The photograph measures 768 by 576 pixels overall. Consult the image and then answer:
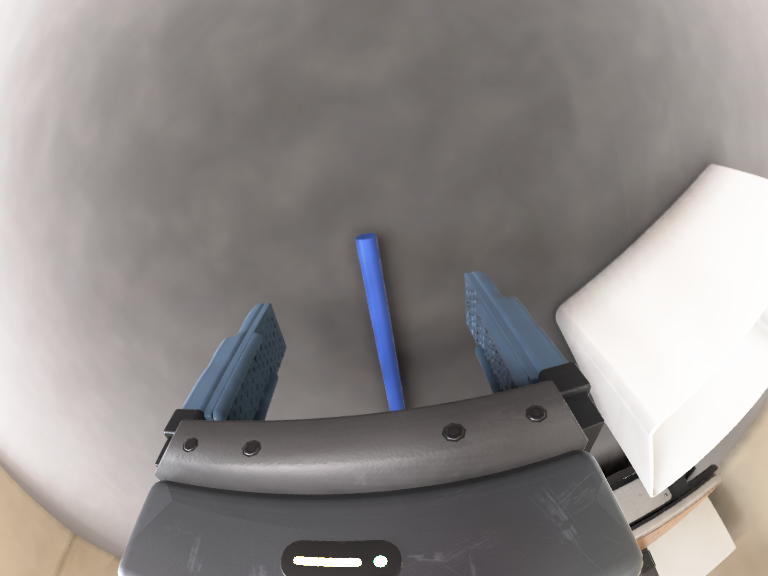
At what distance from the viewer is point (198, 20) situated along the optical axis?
115 mm

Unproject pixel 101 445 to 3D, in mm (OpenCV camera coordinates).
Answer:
(-432, 241, 296)

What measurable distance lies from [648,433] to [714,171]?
0.226 m

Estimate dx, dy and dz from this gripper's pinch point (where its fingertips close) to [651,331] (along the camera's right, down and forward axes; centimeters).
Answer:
(15.9, 1.3, -2.1)

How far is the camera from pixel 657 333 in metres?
0.128

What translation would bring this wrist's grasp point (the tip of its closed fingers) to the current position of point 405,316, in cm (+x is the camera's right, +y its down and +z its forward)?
(2.1, 0.6, 5.2)

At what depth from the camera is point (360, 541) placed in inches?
1.47

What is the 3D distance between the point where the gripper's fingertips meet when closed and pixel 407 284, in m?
0.049

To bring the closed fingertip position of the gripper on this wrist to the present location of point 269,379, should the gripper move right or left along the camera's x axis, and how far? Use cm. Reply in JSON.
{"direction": "left", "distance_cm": 4.4}

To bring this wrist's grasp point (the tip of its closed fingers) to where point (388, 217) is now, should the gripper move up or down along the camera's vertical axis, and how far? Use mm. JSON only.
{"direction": "up", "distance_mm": 53}

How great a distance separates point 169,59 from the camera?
124 mm

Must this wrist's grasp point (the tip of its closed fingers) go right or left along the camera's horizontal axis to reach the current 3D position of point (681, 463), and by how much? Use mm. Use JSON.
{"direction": "right", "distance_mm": 277}

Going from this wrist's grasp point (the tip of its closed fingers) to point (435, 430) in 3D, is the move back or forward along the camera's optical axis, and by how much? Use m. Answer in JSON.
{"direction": "back", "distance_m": 0.095}

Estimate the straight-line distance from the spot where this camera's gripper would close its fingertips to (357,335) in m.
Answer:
0.062

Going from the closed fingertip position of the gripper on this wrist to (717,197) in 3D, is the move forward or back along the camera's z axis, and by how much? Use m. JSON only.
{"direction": "back", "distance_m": 0.021}

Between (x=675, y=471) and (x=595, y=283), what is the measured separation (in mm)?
205

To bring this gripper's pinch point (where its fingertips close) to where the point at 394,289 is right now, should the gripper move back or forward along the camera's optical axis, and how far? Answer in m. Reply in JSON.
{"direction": "forward", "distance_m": 0.043}

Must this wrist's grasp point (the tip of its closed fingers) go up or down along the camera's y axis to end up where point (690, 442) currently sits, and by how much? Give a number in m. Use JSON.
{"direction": "down", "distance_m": 0.131}

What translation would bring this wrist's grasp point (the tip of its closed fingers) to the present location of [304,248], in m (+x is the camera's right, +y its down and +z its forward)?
(-0.041, -0.036, 0.030)

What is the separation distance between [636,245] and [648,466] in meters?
0.155
